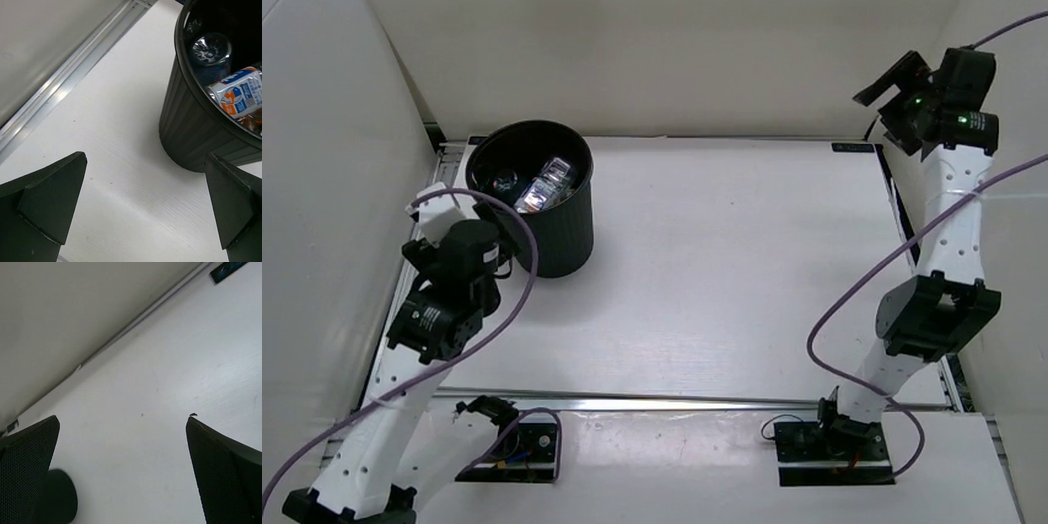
1. Which way must you shift to be aligned with the plastic bottles at column 249, row 92: left or right?
Right
2. what's the forward distance to the plastic bottles at column 249, row 92 from the fingertips along the tool axis
5.7 in
